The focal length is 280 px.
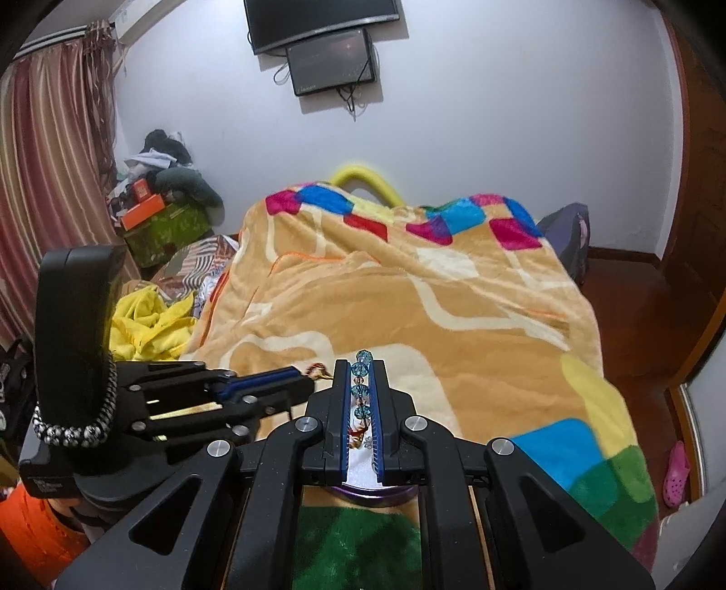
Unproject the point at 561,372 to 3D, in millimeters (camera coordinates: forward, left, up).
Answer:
(216, -206, -72)

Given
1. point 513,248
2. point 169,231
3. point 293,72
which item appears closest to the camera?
point 513,248

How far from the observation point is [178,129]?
1290 mm

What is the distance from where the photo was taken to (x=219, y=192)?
1554mm

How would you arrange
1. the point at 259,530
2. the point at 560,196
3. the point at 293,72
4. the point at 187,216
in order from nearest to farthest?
the point at 259,530 < the point at 293,72 < the point at 560,196 < the point at 187,216

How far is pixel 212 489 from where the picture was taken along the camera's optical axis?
4.7 centimetres

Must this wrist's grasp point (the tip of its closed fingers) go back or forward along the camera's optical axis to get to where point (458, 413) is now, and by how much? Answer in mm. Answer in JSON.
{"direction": "forward", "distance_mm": 88}

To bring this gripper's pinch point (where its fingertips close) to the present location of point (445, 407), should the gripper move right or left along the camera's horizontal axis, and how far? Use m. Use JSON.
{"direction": "right", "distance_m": 0.079}

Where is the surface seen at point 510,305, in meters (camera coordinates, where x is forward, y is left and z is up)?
(0.408, -0.256, -0.008)

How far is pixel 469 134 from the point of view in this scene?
3.524ft

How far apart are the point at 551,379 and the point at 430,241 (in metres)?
0.49

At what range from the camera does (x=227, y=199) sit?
1575 mm

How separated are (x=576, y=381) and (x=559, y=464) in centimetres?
9.2

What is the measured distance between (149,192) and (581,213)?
2.23 metres

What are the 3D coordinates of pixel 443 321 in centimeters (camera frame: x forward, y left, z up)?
(29.6, -9.8, -2.3)

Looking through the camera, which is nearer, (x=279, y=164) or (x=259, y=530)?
(x=259, y=530)

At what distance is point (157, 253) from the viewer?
136.2cm

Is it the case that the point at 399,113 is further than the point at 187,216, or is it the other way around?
the point at 187,216

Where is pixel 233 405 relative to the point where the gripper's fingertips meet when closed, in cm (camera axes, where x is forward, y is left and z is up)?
(0.1, 6.4, -1.9)

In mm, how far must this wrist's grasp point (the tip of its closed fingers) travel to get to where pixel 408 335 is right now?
172

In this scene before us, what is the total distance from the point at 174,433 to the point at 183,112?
1941mm

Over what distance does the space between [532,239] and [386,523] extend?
60.7cm

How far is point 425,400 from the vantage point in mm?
236

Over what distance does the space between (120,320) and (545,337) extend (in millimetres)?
801

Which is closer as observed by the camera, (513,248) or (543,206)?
(513,248)

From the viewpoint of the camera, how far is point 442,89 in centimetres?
96.5

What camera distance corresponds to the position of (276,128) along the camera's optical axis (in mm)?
1246
